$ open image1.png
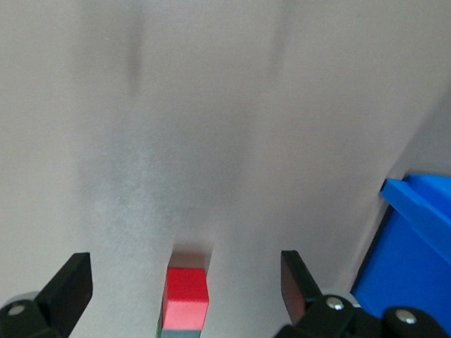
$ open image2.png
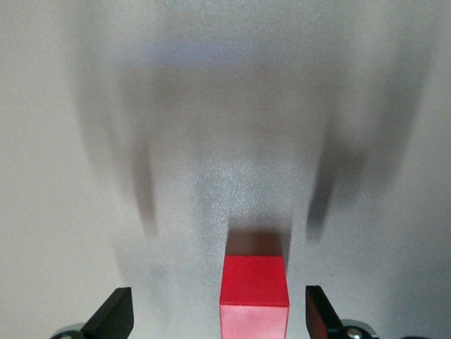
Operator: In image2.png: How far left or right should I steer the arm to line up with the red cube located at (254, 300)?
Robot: right by 0.7 inches
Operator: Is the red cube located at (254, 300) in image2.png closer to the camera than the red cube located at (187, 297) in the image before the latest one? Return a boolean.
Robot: true
